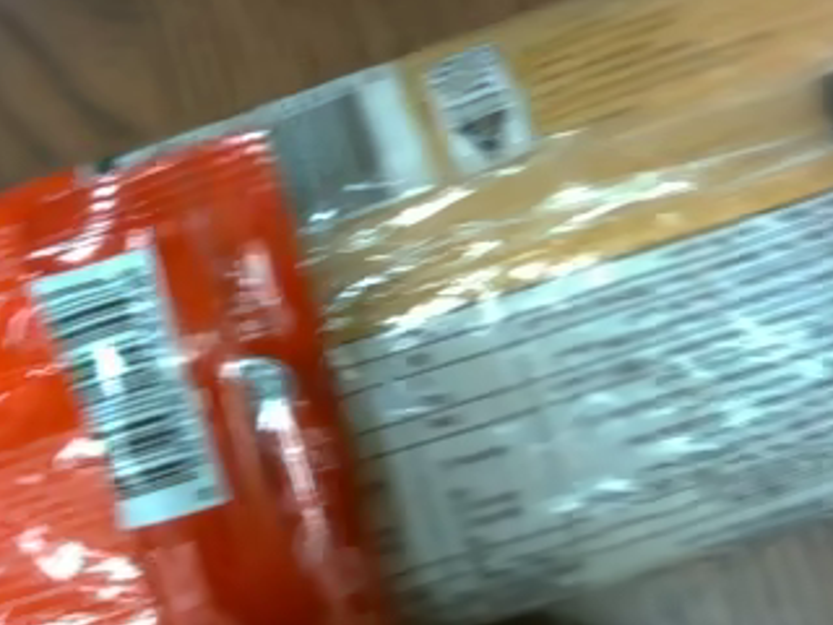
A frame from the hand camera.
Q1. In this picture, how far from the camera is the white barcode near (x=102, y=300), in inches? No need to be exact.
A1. 4 in from the camera.

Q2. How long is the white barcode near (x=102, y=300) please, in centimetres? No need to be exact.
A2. I'd guess 4 cm.

